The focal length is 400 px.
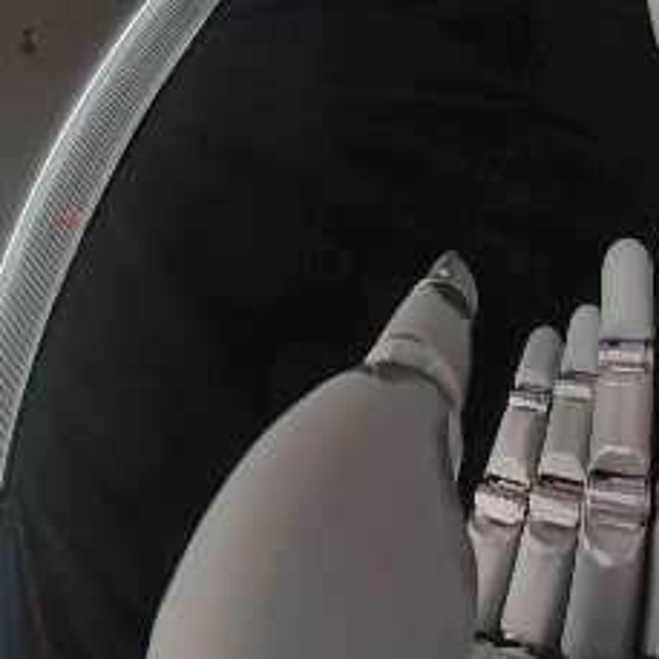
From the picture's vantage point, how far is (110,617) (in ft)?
2.136

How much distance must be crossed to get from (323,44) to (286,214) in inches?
16.70

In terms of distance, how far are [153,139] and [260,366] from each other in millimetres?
788

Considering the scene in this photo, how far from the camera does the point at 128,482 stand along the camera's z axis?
2.393 ft

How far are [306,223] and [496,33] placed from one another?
0.532 m

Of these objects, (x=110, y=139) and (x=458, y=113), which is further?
(x=110, y=139)

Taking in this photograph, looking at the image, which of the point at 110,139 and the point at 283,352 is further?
the point at 110,139

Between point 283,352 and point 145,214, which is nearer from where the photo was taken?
point 283,352

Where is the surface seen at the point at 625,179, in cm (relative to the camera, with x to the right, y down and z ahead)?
(48.8, -23.1, 53.0)

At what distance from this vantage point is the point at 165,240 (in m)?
0.911

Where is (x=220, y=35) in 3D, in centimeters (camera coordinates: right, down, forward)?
(-38.4, -76.6, 117.2)

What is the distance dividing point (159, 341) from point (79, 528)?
38.6 centimetres

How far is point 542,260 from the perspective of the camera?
1.806ft

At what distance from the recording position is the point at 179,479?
2.228ft

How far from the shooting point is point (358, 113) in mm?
789

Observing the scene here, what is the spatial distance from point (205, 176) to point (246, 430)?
0.528 metres

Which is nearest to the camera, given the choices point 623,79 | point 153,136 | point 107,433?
point 623,79

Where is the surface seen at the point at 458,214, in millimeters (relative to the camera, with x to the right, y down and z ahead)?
(211, -161, 629)

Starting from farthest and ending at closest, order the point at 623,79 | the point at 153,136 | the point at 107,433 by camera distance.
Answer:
the point at 153,136 > the point at 107,433 > the point at 623,79

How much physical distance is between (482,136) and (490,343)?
330mm

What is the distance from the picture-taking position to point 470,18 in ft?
2.526

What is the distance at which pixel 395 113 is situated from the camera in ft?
2.464

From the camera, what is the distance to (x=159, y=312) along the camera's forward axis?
2.752 feet
